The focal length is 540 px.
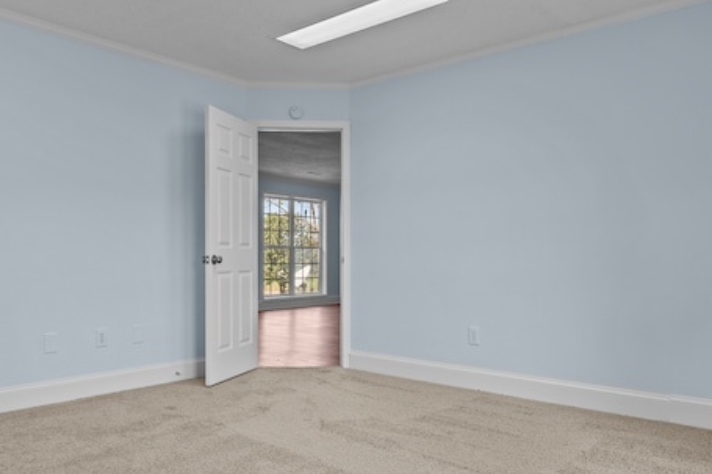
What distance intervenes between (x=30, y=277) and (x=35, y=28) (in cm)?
168

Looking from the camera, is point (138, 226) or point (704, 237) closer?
point (704, 237)

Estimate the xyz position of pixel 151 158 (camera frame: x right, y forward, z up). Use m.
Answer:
(-1.64, 4.24, 0.62)

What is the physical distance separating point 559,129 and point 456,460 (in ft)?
7.94

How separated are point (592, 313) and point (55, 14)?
4.06 m

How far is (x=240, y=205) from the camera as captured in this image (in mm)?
4596

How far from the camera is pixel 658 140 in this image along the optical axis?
11.5ft

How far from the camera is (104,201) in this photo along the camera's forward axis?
3924 mm

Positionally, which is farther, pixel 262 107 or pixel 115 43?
pixel 262 107

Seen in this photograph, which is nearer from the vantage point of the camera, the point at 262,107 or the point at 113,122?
the point at 113,122

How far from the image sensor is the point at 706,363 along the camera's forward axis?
3.30 metres

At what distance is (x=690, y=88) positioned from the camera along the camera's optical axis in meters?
3.43

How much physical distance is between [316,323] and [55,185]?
17.0 feet

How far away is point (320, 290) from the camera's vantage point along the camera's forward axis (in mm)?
11559

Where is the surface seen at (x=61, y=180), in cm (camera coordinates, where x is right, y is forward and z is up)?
(-206, 368, 39)

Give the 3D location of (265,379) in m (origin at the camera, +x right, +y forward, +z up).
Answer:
(-0.75, 4.37, -1.17)

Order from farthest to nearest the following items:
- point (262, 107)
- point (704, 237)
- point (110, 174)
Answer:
1. point (262, 107)
2. point (110, 174)
3. point (704, 237)

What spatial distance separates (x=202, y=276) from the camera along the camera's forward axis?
4601 millimetres

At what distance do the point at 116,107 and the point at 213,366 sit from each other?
6.91 feet

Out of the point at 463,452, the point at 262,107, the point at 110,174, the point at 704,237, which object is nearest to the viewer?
the point at 463,452

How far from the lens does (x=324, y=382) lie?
14.1 feet

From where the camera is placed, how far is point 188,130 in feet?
14.8

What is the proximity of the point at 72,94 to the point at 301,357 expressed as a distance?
3.11 metres
